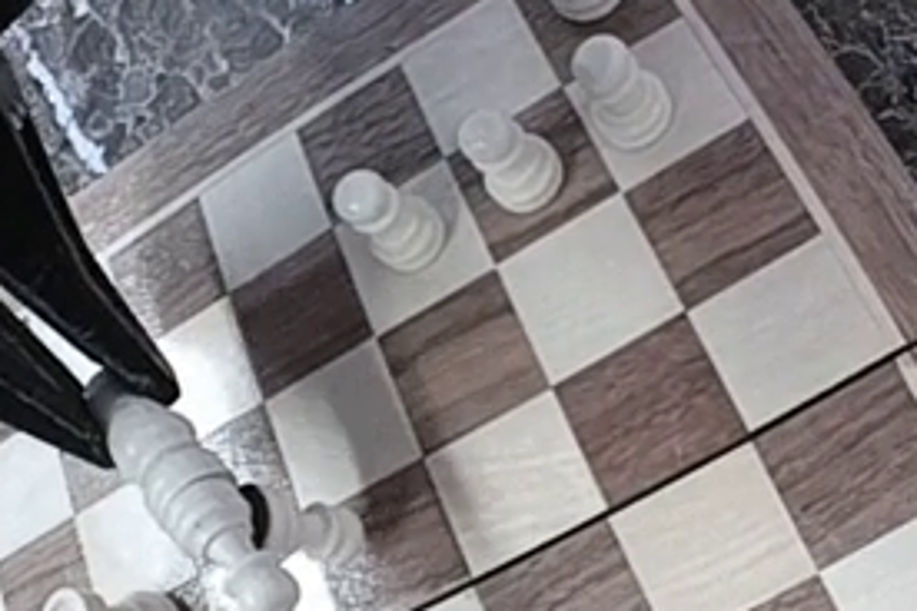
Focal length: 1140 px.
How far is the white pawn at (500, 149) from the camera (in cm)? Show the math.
Physical size ≈ 2.4 cm
Edges: (469, 118), (551, 200)
Apparent size = √((551 − 469)² + (200 − 118)²) = 116 px
Depth = focal length × physical size / apparent size = 1140 × 2.4 / 116 = 23.6 cm
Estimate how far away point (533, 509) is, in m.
0.220
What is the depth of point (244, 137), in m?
0.277
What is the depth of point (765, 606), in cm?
19.8
